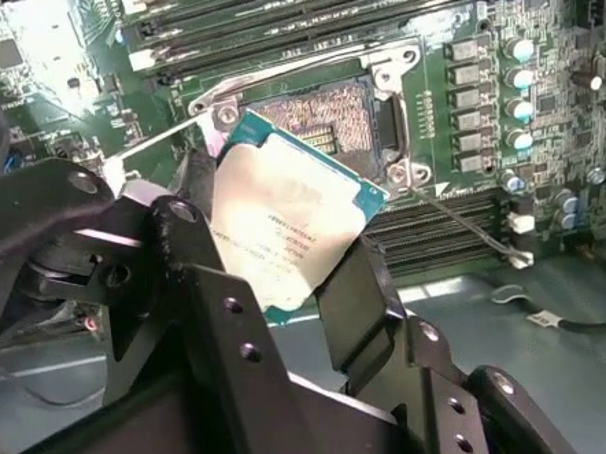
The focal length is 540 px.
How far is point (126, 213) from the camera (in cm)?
11.3
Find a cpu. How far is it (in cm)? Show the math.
Position in the image: (284, 220)
Edge pixels: (215, 182), (340, 259)
Size in pixels = √((340 − 215)² + (259 − 182)²) = 147 px
Actual size ≈ 4.0 cm
Distance = focal length × actual size ÷ size in pixels = 540 × 4.0 ÷ 147 = 14.7 cm
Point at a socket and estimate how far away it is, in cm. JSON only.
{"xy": [318, 115], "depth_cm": 24.4}
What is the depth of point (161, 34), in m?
0.225
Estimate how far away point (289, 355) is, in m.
0.272
